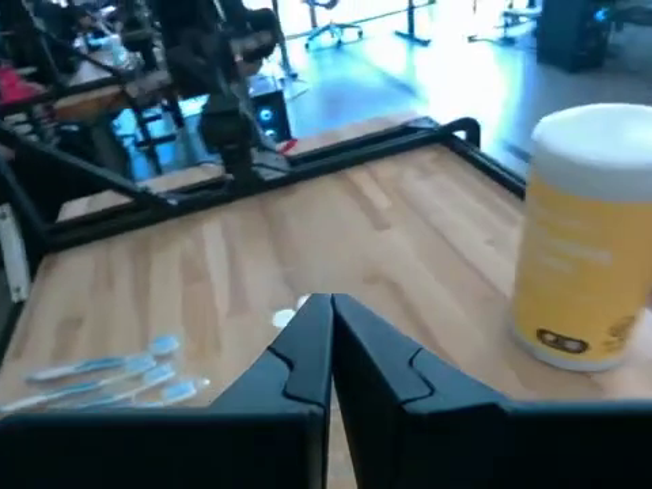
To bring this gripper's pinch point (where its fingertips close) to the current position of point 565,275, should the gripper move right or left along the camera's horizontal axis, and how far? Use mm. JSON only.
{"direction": "right", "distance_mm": 187}

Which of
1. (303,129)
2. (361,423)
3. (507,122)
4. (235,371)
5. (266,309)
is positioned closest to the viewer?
(361,423)

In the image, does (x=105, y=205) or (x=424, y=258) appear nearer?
(x=424, y=258)

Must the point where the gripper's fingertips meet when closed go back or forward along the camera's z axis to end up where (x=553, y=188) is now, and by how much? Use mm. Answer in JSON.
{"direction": "forward", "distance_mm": 226}

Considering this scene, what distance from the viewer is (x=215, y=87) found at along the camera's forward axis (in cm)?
63.1

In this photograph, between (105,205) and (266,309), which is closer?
(266,309)

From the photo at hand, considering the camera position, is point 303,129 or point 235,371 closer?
point 235,371

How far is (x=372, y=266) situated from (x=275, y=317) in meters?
0.141

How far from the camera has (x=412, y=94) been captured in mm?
3152

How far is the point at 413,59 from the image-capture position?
3.694 meters

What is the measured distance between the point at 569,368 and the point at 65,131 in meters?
1.738

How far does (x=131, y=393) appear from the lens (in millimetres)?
456

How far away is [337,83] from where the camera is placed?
11.526ft

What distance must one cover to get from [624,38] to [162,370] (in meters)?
3.737

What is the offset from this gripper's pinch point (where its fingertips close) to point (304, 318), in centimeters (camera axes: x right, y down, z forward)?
(-0.7, -0.3, -2.1)

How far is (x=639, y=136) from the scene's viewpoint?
318mm

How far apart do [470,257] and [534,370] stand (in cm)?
16.7

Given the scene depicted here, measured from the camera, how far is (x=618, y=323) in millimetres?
379

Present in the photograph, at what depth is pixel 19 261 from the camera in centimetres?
63.7

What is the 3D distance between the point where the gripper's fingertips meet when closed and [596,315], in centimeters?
34.4

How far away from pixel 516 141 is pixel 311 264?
2.241m

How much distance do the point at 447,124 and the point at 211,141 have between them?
0.414 metres

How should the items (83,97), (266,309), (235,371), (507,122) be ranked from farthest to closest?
(507,122) > (83,97) > (266,309) > (235,371)

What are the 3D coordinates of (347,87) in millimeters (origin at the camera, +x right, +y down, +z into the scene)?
(158, -1212, 3433)

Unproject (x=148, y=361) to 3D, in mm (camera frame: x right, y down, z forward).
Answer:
(-199, 132, 485)

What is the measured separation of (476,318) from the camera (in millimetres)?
487

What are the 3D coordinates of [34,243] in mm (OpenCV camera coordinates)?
(-467, -1, 676)
